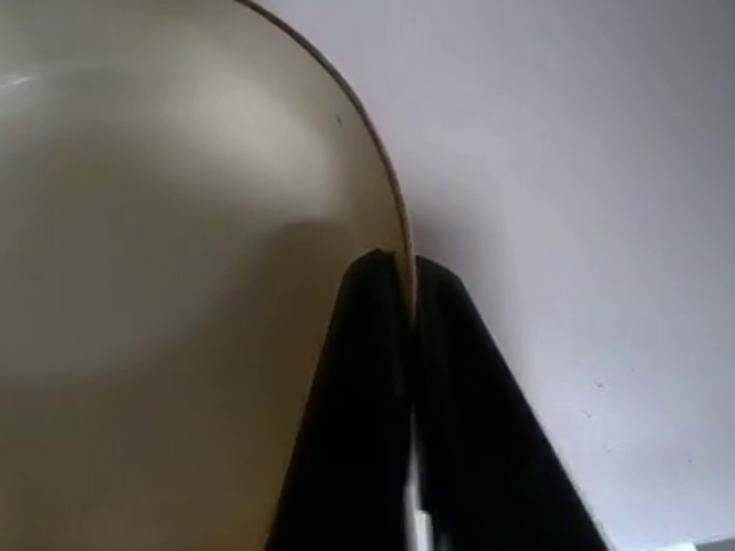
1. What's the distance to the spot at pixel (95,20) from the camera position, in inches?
6.0 inches.
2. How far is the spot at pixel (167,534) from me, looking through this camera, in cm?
15.9 centimeters.
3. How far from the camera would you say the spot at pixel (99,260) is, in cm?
16.8 centimeters.
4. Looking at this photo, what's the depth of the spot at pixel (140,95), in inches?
6.4 inches.
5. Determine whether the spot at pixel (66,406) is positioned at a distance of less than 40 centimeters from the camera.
Yes.
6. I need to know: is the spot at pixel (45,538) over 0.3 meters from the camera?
No.
